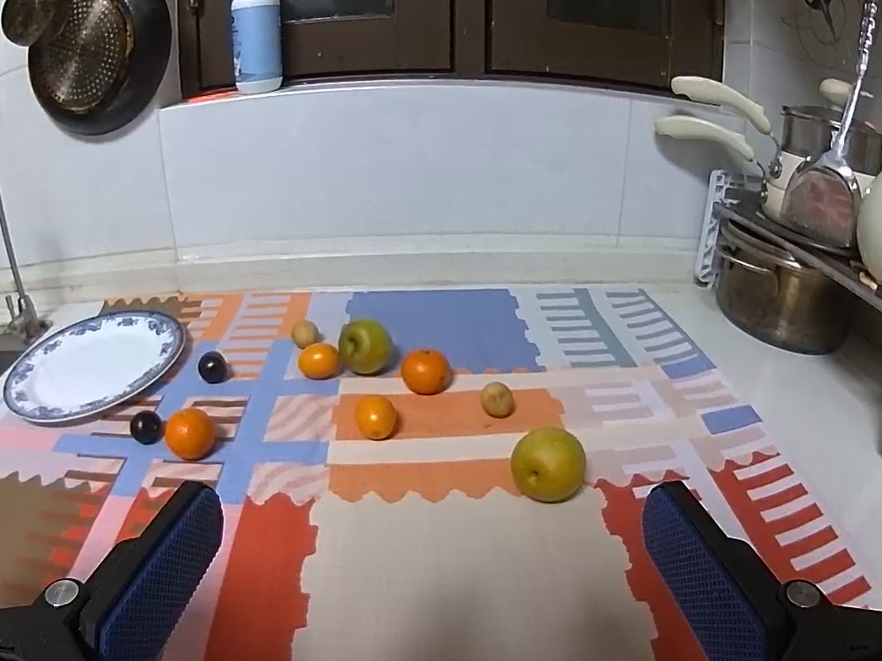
Question: Which one is closer to the lens, the green apple at (x=547, y=458) or the blue-and-white plate, in this image?
Answer: the green apple

Question: Can the hand, opened 8 centimetres, get around the green apple at (x=547, y=458)?
Answer: yep

